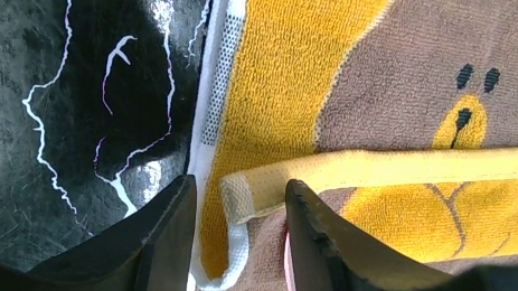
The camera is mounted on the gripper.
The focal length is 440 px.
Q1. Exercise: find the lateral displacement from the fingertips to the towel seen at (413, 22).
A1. 6.8 centimetres to the right.

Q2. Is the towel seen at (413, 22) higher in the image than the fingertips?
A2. Yes.

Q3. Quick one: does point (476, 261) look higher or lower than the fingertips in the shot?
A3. Lower.

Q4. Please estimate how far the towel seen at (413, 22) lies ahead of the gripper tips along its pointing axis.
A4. 6.4 centimetres.

